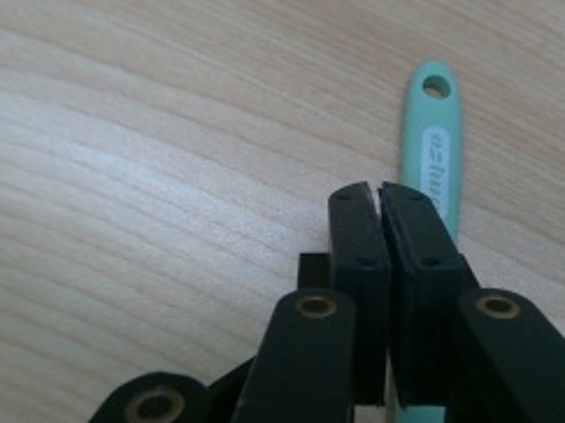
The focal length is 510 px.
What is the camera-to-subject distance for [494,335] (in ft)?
0.203

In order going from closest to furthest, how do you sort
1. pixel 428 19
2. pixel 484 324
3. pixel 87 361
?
pixel 484 324
pixel 87 361
pixel 428 19

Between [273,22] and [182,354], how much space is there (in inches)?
3.58

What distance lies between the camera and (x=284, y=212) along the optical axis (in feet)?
0.415

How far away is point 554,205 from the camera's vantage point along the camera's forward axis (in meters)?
0.126

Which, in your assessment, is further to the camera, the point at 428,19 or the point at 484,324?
the point at 428,19

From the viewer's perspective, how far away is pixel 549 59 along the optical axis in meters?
0.138

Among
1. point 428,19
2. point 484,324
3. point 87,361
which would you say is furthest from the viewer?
point 428,19

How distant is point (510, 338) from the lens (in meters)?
0.061

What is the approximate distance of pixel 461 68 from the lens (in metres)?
0.137

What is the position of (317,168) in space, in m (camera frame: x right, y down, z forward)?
(0.009, -0.011, 0.129)

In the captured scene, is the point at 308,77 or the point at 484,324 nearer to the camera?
the point at 484,324

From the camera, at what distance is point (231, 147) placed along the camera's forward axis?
131 millimetres

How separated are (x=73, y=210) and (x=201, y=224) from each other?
0.101ft

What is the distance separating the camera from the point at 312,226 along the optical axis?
0.412 feet

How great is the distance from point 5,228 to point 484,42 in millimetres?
135

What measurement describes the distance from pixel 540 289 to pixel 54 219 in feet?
0.393

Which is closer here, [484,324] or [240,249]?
[484,324]

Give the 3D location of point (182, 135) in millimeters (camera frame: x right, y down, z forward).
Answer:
(-25, -19, 132)

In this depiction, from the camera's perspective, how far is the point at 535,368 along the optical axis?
5.6 centimetres

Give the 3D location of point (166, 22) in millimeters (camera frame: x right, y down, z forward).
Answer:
(-32, -52, 141)

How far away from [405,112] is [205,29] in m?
0.060

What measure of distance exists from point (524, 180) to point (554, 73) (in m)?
0.035
